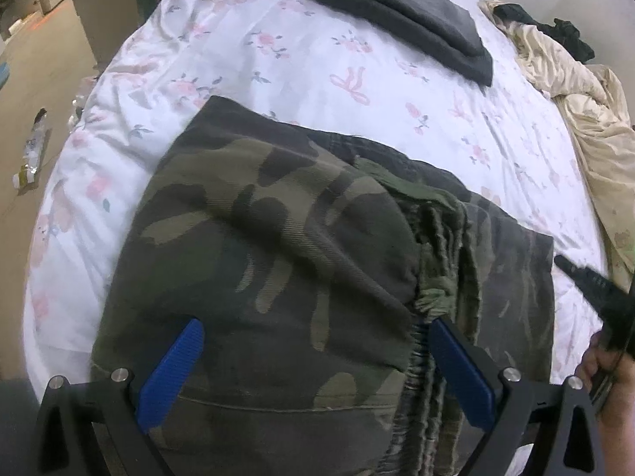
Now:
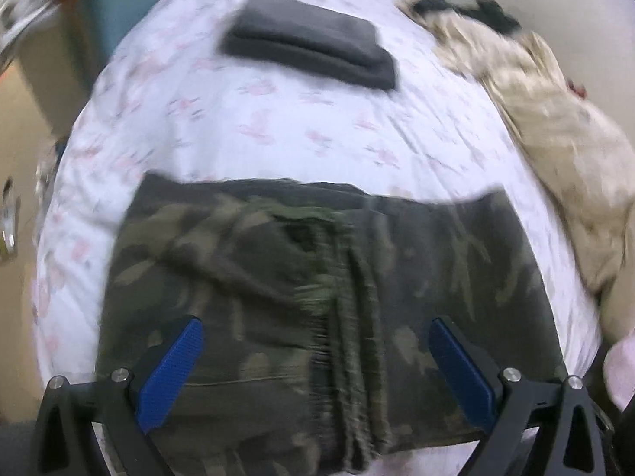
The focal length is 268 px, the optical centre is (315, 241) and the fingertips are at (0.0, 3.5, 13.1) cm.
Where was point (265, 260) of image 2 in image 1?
[375, 244]
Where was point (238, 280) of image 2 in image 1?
[339, 265]
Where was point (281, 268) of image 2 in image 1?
[394, 259]
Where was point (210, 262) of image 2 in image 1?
[300, 231]
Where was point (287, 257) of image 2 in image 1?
[404, 245]
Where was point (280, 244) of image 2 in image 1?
[398, 226]
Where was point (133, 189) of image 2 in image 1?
[187, 117]
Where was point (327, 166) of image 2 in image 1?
[425, 147]
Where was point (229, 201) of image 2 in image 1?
[328, 155]
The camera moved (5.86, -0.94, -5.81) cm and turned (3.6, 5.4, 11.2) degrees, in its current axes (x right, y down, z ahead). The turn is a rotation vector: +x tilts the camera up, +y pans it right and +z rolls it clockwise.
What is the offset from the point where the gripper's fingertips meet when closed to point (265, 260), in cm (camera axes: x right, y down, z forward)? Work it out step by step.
Same point in image 1: (375, 244)
Lens distortion: small
With the camera's turn undone = (375, 244) rotated by (-3.6, -5.4, -11.2) degrees = (350, 251)
Disparity in x = 350 - 265 = 85 px
Pixels from centre = 350 - 315 = 35 px
Depth = (focal length × move right - pixels from centre × move ahead) / disparity = (268 × 5.86 - 35 × (-5.81)) / 85 = (1570.48 - (-203.35)) / 85 = 1773.83 / 85 = 20.9 cm
Right of the camera = (x - centre x) × depth / focal length = (265 - 315) × 20.9 / 268 = -3.9 cm
Down from the camera = (y - centre y) × depth / focal length = (260 - 241) × 20.9 / 268 = 1.5 cm
Offset = (right, down, depth) - fingertips = (-3.9, 1.5, 20.9) - (0.0, 3.5, 13.1) = (-3.9, -2.0, 7.8) cm
If I closed now, would that point be between the fingertips? no
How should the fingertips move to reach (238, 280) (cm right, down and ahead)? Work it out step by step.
Same point in image 1: (339, 265)
Lens distortion: small
With the camera's turn undone = (339, 265) rotated by (-3.6, -5.4, -11.2) degrees = (320, 279)
Disparity in x = 320 - 238 = 82 px
Pixels from centre = 320 - 315 = 5 px
Depth = (focal length × move right - pixels from centre × move ahead) / disparity = (268 × 5.86 - 5 × (-5.81)) / 82 = (1570.48 - (-29.05)) / 82 = 1599.53 / 82 = 19.5 cm
Right of the camera ≈ -5.8 cm
Down from the camera ≈ 2.9 cm
Offset = (right, down, depth) - fingertips = (-5.8, 2.9, 19.5) - (0.0, 3.5, 13.1) = (-5.8, -0.6, 6.4) cm
If I closed now, would that point be between the fingertips? no
